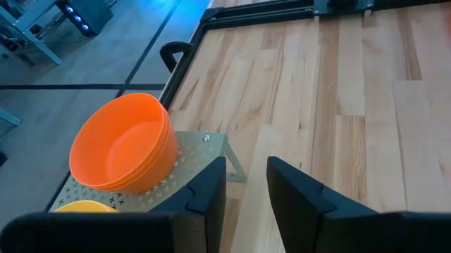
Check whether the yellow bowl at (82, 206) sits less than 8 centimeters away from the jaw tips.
Nope.
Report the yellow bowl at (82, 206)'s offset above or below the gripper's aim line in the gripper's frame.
8.1 centimeters down.
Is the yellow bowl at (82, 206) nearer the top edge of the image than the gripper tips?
Nope.
